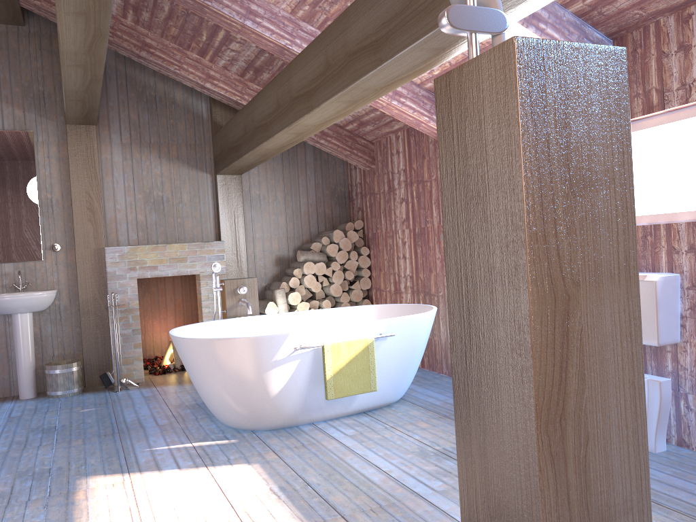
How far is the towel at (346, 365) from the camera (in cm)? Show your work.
Endpoints: (350, 340), (350, 396)
True span ≈ 35.4 cm
Span in the image = 396 - 340 = 56 px
Focal length ≈ 600 px
Distance from the camera = focal length × true span / span in the image = 600 × 35.4 / 56 = 379.3 cm
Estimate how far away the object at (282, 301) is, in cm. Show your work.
Endpoints: (277, 289), (283, 313)
True span ≈ 24.7 cm
Span in the image = √((283 - 277)² + (313 - 289)²) = 25 px
Distance from the camera = focal length × true span / span in the image = 600 × 24.7 / 25 = 592.8 cm
